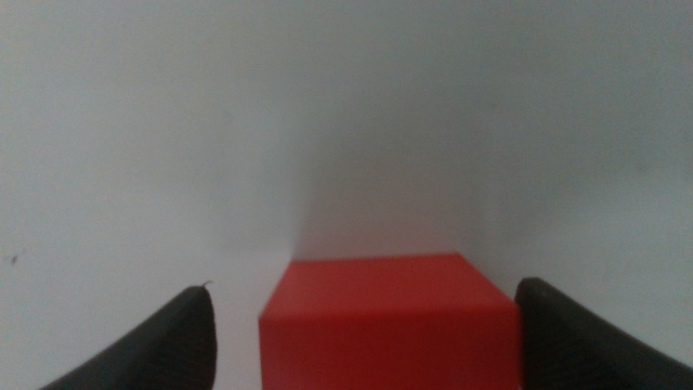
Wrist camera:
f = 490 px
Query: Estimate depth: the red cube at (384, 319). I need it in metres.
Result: about 0.11 metres
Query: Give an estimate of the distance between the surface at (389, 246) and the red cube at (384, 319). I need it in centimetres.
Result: about 5 centimetres
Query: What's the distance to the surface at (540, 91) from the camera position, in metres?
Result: about 0.15 metres
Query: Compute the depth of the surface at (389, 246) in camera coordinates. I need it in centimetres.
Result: about 16 centimetres
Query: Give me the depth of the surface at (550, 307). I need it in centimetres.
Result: about 10 centimetres
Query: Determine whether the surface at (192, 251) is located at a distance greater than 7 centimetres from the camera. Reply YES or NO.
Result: YES
